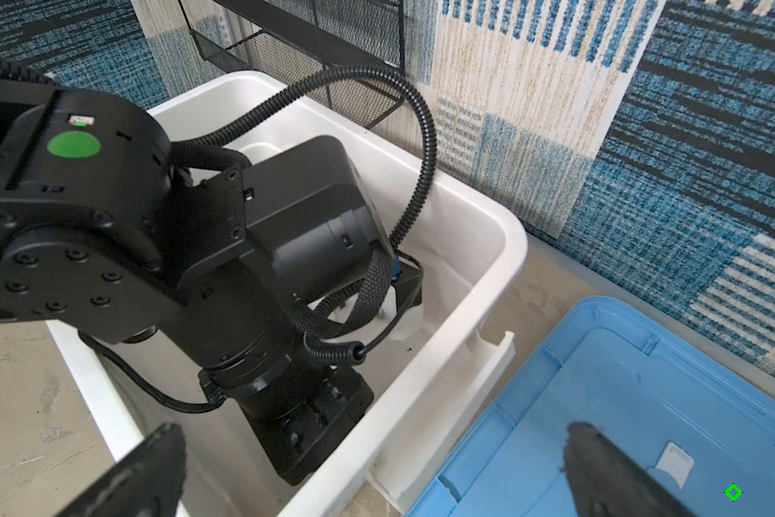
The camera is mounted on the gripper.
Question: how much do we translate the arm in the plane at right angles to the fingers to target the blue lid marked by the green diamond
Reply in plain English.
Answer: Shift 27.3cm to the right and 21.2cm down.

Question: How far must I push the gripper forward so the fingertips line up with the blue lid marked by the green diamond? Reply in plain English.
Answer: The blue lid marked by the green diamond is 11.4cm ahead.

